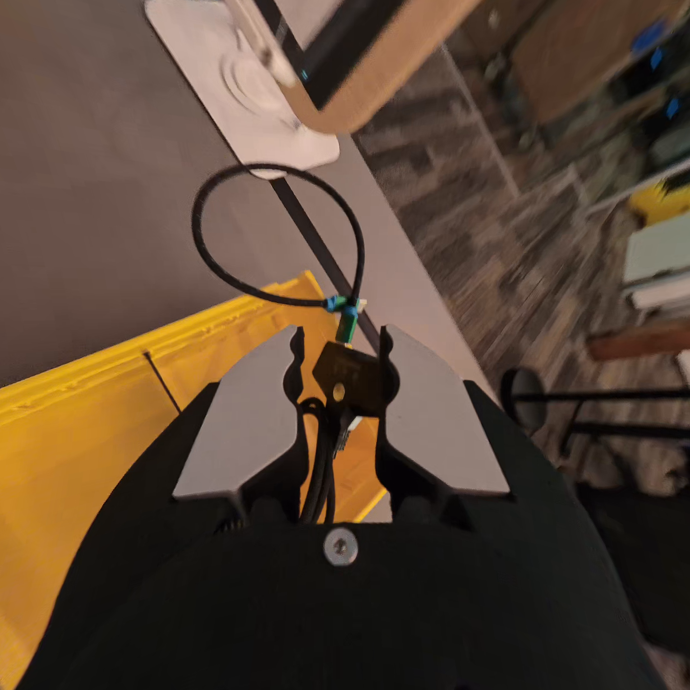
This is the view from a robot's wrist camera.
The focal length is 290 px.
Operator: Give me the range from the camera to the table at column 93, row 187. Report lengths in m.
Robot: The depth is 0.277 m.
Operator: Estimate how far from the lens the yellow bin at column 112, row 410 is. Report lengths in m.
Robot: Somewhere near 0.254 m.
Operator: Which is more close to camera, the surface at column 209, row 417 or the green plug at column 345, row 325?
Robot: The surface at column 209, row 417 is the nearer one.
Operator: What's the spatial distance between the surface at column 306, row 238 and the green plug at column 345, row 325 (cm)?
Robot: ~22.7 cm
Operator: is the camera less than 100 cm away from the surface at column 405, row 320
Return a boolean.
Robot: true
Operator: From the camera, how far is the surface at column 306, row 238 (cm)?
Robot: The surface at column 306, row 238 sits about 38.7 cm away.
